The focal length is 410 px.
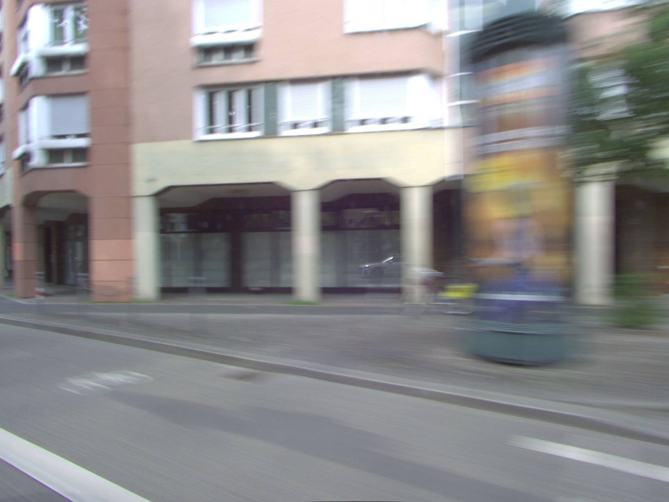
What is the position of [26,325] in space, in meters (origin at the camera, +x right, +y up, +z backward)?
(-7.21, -1.67, -9.95)

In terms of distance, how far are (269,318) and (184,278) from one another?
733cm

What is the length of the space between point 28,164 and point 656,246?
20.9m

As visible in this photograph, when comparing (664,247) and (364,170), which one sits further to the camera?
(664,247)

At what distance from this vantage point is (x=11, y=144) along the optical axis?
1661 cm

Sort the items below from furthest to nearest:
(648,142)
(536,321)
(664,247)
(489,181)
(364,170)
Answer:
(664,247)
(364,170)
(648,142)
(489,181)
(536,321)

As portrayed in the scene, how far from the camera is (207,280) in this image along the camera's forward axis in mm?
15397

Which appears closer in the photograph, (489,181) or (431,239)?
(489,181)

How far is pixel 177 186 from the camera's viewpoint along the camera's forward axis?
12930mm

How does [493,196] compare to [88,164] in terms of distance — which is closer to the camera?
[493,196]

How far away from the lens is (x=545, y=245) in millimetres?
5134

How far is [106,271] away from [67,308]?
169 centimetres

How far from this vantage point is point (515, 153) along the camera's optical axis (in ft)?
17.2

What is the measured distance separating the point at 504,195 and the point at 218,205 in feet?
39.0

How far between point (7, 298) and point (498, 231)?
15.8 m

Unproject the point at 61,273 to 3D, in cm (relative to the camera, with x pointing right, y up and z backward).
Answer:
(-1393, -112, -2166)

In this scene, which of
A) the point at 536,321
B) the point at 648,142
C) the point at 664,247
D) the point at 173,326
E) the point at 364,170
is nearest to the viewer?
the point at 536,321

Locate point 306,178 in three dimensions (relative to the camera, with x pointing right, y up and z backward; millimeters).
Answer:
(-795, 1974, -11795)

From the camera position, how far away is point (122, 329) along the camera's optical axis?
842 centimetres

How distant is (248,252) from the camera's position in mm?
15099

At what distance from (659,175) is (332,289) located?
9728 millimetres

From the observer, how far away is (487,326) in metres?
5.43

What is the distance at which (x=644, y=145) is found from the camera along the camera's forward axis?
6524 millimetres
